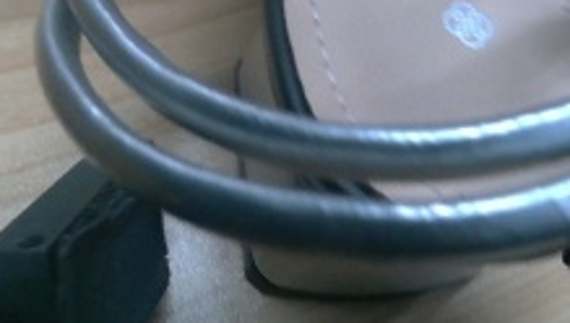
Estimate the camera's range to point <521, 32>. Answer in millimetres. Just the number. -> 76
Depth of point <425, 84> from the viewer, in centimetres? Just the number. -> 7.1
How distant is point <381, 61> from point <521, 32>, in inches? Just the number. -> 0.8
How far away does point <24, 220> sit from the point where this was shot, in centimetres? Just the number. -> 7.1
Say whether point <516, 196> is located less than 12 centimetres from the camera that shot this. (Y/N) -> Y
